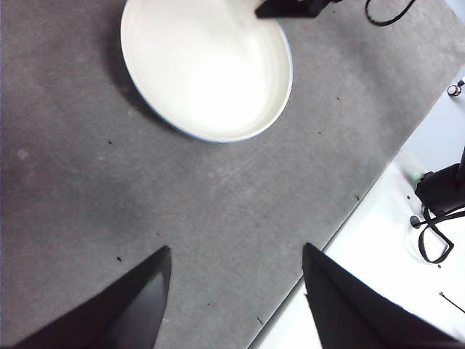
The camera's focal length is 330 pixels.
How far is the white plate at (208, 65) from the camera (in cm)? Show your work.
True size: about 21.5 cm
Opposite edges: (128, 70), (291, 70)
Size in the image = 291 - 128 = 163 px
Distance = focal length * true size / size in the image = 330 * 21.5 / 163 = 43.5 cm
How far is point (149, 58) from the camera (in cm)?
39.8
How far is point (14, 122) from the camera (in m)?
0.320
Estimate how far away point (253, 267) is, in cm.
37.0
